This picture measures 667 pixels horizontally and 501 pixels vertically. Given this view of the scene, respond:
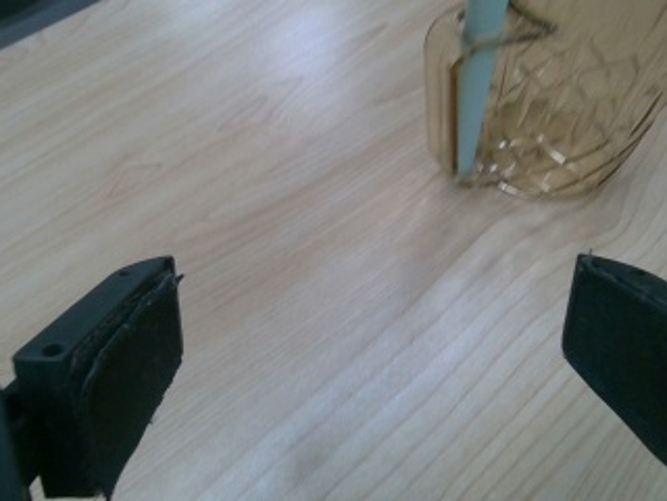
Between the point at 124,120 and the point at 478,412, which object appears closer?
the point at 478,412

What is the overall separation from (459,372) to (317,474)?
0.215 ft

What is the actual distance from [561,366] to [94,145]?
0.265 m

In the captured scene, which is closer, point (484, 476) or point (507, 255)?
point (484, 476)

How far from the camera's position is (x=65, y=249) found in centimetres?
22.4

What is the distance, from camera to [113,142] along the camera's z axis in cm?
26.1

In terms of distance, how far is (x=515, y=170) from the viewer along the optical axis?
0.669 ft

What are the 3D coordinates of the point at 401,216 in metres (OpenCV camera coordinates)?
(0.032, -0.016, 0.217)

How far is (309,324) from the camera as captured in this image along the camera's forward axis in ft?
0.630

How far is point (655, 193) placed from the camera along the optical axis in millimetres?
212

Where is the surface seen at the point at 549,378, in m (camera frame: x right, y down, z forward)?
(0.082, 0.048, 0.172)

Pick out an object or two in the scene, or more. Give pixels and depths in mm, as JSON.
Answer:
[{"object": "cup", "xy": [590, 94], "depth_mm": 165}, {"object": "pale handle", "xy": [478, 84], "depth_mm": 162}]

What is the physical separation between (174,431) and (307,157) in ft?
0.478

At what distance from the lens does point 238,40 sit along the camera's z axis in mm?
301

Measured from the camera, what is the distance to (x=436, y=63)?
0.162 meters

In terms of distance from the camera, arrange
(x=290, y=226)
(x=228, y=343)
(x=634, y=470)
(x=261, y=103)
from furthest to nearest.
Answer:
1. (x=261, y=103)
2. (x=290, y=226)
3. (x=228, y=343)
4. (x=634, y=470)

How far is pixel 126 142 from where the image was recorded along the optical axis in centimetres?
26.0

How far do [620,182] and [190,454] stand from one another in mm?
224
